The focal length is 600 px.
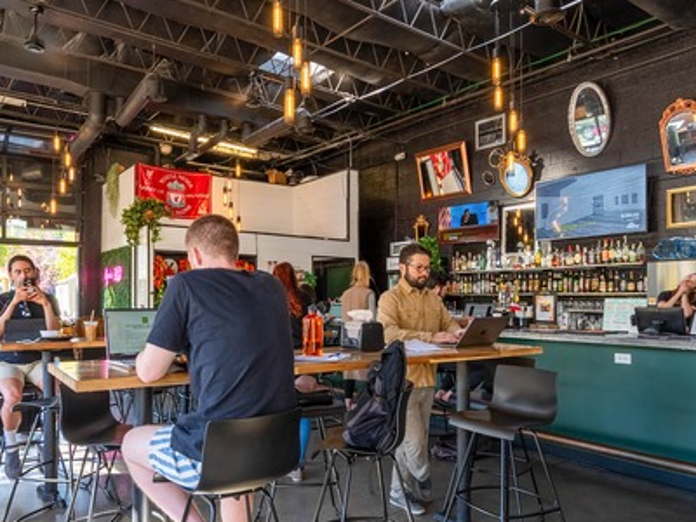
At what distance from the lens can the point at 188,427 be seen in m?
2.21

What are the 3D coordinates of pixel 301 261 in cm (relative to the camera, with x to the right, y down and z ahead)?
(-86, 3, 1087)

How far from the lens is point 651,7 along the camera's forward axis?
530cm

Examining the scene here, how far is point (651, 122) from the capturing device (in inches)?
295

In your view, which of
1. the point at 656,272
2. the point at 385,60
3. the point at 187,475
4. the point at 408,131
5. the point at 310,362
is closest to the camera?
the point at 187,475

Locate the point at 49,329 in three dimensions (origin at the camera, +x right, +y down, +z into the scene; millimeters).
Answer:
(-2443, 565, 4758)

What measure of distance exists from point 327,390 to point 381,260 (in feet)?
27.7

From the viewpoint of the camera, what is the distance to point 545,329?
17.9 ft

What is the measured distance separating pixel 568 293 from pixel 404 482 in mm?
4986

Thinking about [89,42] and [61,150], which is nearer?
[89,42]

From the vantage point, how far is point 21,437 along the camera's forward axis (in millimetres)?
4936

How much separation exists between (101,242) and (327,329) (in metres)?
9.11

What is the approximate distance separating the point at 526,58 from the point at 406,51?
1853mm

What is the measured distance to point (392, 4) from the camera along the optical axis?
6812mm

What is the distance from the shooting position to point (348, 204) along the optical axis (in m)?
11.3

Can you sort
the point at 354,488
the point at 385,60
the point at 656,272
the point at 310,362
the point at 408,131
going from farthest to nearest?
the point at 408,131 → the point at 385,60 → the point at 656,272 → the point at 354,488 → the point at 310,362

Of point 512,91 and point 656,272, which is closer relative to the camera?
point 656,272

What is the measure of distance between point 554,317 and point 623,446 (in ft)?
12.1

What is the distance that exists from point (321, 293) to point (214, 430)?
9730mm

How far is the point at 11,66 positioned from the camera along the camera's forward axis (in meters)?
7.84

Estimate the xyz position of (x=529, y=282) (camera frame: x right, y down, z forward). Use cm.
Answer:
(253, 32, 856)

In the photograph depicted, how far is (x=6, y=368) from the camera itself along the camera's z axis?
4466 millimetres

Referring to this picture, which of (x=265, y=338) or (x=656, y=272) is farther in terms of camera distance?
(x=656, y=272)
